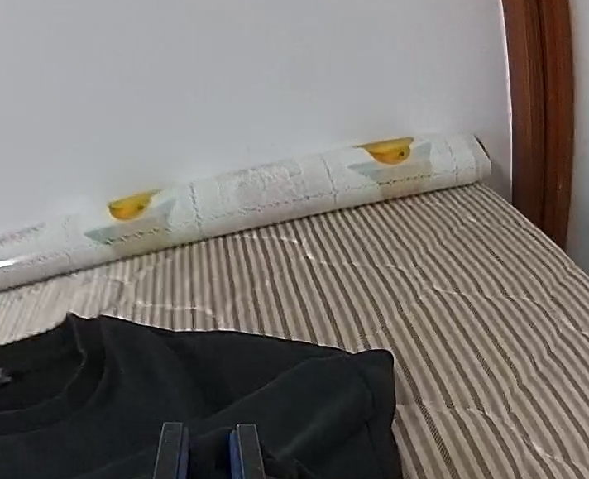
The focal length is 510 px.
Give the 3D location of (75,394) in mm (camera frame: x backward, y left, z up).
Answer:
(-289, 136, -96)

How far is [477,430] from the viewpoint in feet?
0.837

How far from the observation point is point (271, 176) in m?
0.473

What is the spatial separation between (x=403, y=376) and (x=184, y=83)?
12.83 inches

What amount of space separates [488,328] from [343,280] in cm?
11.8

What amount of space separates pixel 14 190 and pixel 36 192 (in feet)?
0.080

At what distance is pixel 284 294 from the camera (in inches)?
15.19

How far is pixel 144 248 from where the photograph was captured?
45.9 cm

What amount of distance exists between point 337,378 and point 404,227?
22.7cm

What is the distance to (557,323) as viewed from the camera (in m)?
0.321

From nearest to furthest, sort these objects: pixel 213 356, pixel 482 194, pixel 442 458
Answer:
pixel 442 458, pixel 213 356, pixel 482 194

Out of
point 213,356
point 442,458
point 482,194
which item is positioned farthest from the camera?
point 482,194

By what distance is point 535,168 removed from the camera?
0.542m

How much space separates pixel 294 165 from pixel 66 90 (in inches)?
8.92

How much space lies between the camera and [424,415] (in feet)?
0.888

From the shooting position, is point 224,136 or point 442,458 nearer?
point 442,458

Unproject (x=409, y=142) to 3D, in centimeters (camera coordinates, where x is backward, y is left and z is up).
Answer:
(-50.0, -11.7, 9.8)

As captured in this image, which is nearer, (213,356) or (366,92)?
(213,356)

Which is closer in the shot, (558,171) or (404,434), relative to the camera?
(404,434)

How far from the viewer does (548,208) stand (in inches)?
21.95

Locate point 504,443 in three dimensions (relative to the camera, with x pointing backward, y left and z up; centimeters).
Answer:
(-24.5, -11.7, -10.4)

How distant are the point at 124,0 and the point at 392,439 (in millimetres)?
413

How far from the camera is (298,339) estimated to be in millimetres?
339
